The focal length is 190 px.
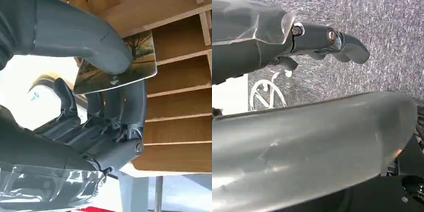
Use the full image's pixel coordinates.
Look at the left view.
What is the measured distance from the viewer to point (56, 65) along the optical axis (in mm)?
312

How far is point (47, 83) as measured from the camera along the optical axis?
1.102 ft

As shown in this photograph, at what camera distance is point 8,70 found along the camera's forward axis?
1.122 feet

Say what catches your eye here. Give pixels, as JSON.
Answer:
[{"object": "glossy picture card", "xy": [141, 53]}]

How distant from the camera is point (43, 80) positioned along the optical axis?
13.35 inches

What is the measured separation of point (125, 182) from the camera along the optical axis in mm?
1559

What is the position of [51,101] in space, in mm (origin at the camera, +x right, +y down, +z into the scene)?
(-94, -8, 352)

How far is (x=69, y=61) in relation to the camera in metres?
0.301

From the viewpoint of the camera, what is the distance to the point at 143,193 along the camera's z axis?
1.514 m

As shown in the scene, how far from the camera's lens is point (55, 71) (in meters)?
0.324
